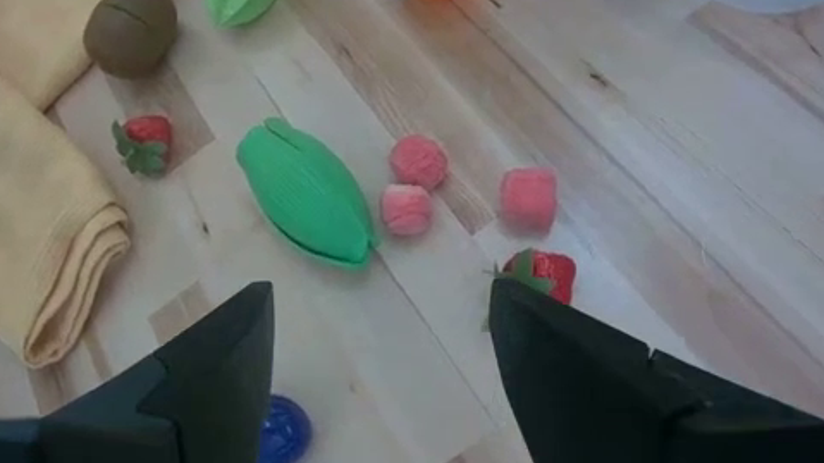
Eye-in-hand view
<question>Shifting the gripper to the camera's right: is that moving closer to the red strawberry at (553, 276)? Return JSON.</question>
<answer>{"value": "yes"}</answer>
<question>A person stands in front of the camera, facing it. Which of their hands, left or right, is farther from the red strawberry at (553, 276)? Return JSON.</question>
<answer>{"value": "right"}</answer>
